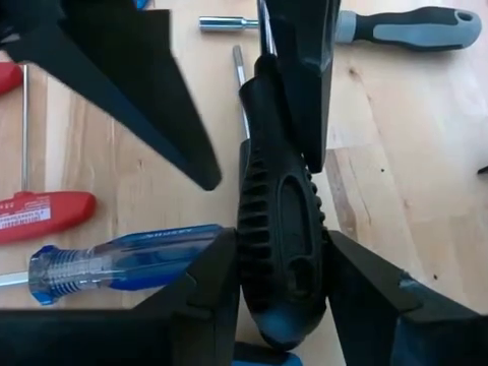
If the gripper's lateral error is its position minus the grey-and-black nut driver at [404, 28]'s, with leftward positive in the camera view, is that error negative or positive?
positive

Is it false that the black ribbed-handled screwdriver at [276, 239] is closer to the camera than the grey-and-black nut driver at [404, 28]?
no

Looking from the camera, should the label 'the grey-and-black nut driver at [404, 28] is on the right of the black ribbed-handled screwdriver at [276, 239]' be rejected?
no

